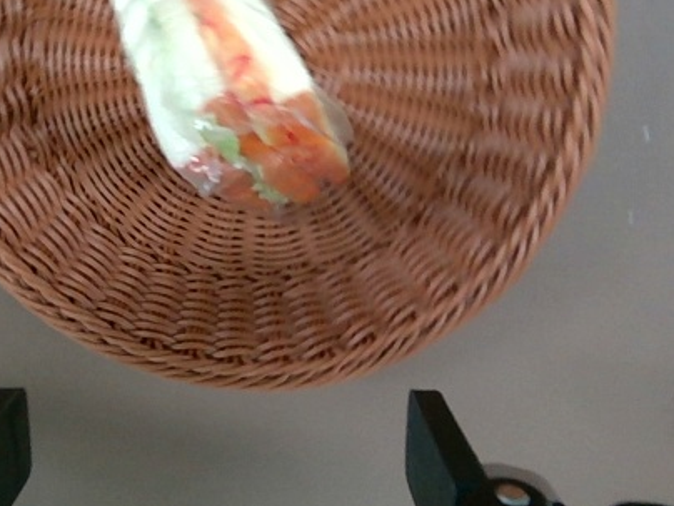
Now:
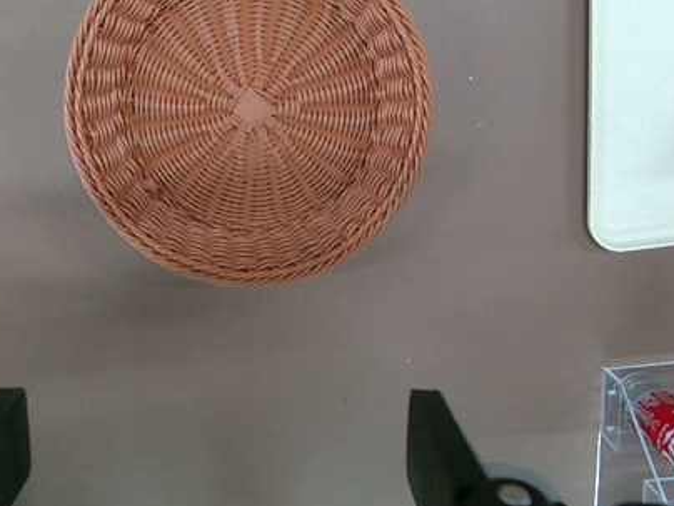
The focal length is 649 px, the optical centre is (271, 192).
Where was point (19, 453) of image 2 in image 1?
on the gripper
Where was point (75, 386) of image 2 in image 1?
out of view
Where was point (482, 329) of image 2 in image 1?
out of view
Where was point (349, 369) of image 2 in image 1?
out of view
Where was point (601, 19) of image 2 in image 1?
out of view
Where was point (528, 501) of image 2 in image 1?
on the gripper
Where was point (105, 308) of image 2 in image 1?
out of view
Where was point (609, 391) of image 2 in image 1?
out of view
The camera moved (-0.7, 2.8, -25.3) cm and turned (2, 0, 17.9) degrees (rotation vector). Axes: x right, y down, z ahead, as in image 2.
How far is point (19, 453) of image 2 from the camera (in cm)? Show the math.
Match in image 1: it moves with the camera, so can't triangulate
Depth ≈ 14.5 cm
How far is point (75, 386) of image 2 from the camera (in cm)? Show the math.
Match in image 1: out of view, so can't triangulate
Depth ≈ 62.5 cm
